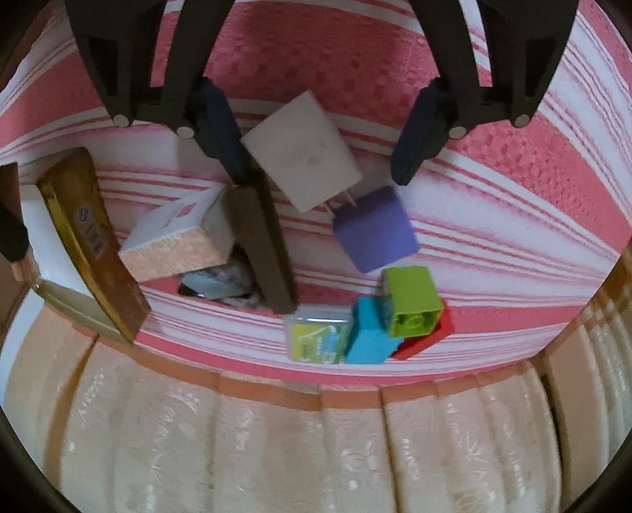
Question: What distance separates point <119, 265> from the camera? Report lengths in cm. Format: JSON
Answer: {"value_cm": 16.1}

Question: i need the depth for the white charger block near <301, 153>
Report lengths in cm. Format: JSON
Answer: {"value_cm": 9.9}

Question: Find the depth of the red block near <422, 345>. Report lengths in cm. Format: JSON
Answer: {"value_cm": 17.8}

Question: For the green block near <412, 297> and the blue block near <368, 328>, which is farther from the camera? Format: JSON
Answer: {"value": "blue block"}

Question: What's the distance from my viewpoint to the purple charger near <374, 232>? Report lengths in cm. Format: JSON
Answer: {"value_cm": 12.5}

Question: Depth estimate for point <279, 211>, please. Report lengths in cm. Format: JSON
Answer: {"value_cm": 14.0}

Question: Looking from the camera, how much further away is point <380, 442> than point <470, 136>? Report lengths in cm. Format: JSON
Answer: {"value_cm": 13.4}

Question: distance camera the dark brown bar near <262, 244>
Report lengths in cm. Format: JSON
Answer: {"value_cm": 12.4}

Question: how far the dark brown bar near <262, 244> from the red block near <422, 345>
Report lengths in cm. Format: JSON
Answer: {"value_cm": 15.3}

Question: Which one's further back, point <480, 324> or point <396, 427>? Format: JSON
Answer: {"value": "point <396, 427>"}

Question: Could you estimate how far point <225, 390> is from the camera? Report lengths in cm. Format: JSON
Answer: {"value_cm": 28.6}

